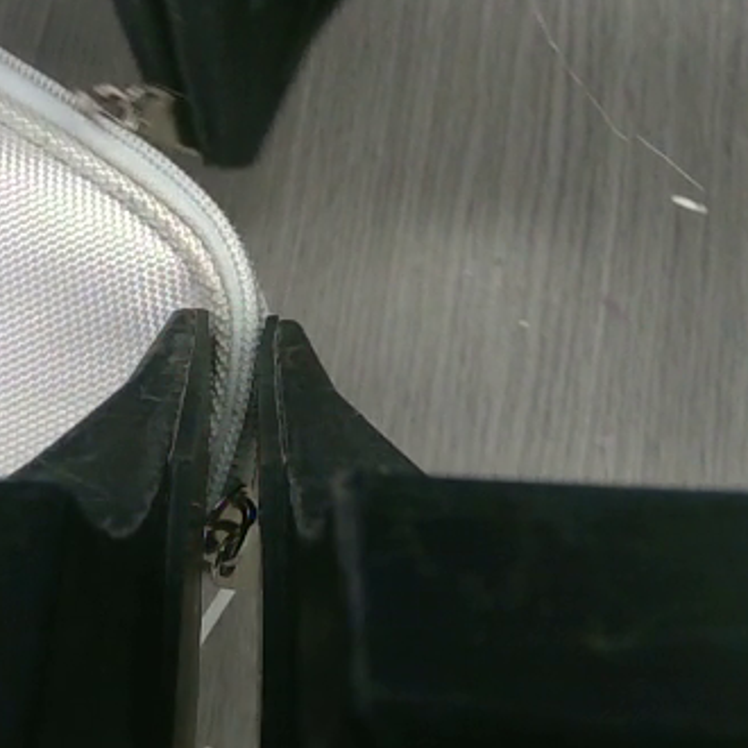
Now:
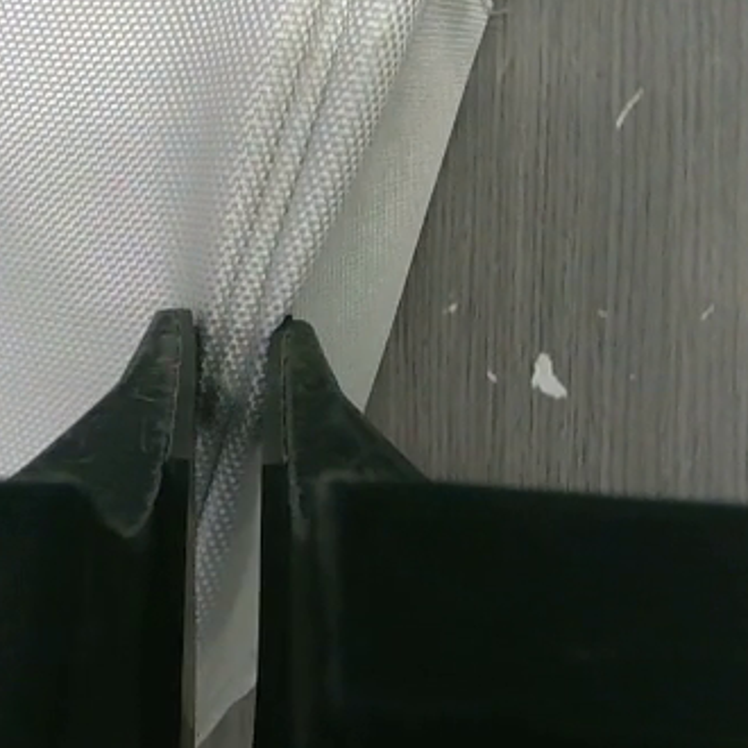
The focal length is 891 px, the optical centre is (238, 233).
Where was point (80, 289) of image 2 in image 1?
out of view
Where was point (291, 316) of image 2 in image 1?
moved
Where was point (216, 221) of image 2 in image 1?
out of view
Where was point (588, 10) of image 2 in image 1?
hidden
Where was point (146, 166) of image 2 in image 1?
out of view
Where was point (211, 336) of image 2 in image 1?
moved
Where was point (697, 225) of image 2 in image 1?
hidden
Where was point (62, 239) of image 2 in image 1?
out of view
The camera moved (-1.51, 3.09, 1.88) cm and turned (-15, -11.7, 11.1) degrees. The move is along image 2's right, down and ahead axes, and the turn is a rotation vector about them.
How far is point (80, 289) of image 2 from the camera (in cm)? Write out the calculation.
Same point in image 1: out of view, so can't triangulate
Estimated depth ≈ 15.5 cm
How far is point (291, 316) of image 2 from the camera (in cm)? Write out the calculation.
Same point in image 1: it moved, so can't triangulate
Estimated depth ≈ 13.9 cm
